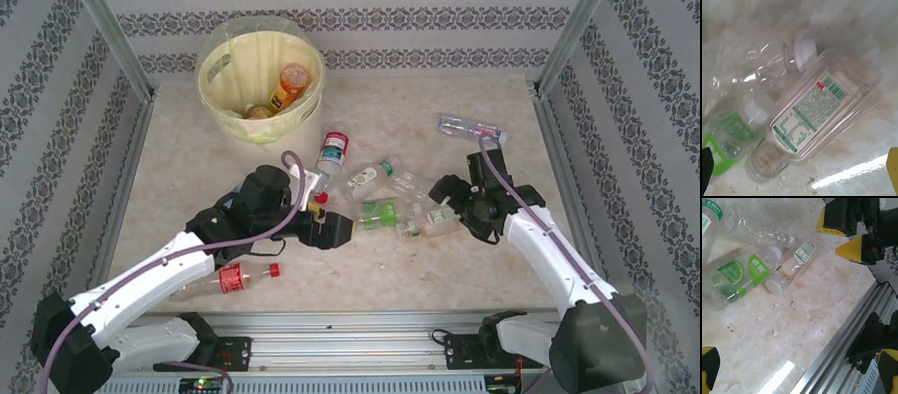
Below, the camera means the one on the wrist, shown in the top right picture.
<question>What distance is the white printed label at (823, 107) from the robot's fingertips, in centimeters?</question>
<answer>5.0 centimeters</answer>
